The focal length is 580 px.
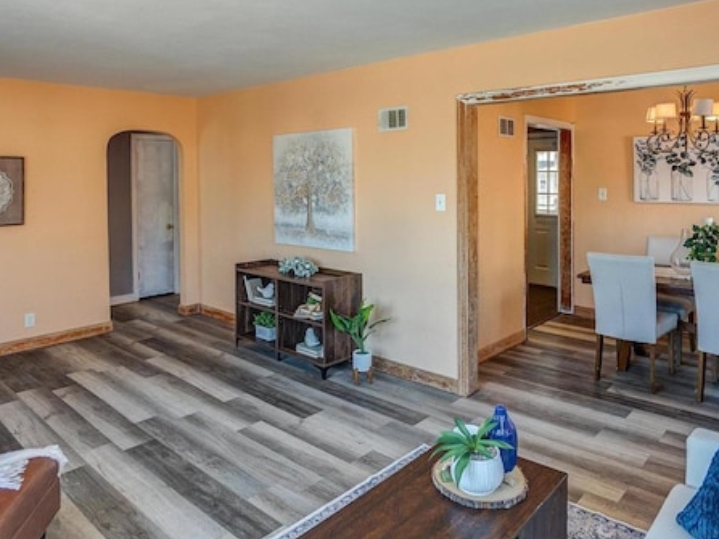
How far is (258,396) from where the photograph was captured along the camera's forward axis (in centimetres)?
417

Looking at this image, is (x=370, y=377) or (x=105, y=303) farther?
(x=105, y=303)

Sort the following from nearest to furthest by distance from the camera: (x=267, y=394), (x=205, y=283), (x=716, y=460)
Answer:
1. (x=716, y=460)
2. (x=267, y=394)
3. (x=205, y=283)

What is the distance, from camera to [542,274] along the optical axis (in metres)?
8.02

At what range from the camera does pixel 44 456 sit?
2.32 metres

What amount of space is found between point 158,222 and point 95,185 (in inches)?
83.1

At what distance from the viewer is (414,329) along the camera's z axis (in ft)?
14.6

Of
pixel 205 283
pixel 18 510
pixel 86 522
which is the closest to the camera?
pixel 18 510

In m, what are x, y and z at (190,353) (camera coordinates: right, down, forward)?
(-1.49, 0.75, 5.27)

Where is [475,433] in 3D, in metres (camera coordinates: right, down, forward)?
(0.41, 0.57, 2.00)

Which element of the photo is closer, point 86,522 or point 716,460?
point 716,460

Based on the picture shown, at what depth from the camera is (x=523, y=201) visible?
5424mm

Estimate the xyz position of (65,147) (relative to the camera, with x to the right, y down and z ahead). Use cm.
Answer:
(-271, -113, 562)

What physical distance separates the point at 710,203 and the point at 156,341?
17.6 feet

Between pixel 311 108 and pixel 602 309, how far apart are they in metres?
2.90

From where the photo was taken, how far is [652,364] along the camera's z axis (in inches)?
158

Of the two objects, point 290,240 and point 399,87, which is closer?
point 399,87

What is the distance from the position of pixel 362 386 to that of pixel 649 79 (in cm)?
275

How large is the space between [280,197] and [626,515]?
13.0ft

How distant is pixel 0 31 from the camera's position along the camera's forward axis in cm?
365

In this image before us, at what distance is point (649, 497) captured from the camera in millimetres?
2658

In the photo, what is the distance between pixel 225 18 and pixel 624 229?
14.6ft

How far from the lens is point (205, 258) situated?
6672 millimetres
